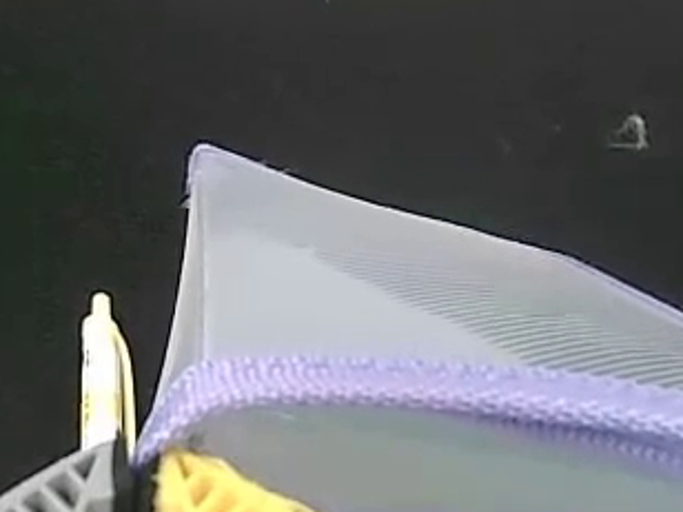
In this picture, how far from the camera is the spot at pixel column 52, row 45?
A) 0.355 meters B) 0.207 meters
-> A)
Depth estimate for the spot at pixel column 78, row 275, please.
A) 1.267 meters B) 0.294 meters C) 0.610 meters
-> B)
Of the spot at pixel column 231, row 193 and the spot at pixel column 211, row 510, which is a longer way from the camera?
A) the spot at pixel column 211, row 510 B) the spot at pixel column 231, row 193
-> B)
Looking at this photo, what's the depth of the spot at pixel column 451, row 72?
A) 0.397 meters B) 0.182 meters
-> A)
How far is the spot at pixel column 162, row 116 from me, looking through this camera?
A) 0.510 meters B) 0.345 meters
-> B)
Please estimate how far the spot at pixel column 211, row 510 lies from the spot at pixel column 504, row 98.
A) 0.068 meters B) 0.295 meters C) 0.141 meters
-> B)
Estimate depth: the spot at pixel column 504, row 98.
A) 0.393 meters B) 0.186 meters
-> A)
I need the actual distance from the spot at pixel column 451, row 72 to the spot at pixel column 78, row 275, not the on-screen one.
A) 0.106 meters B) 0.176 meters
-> B)
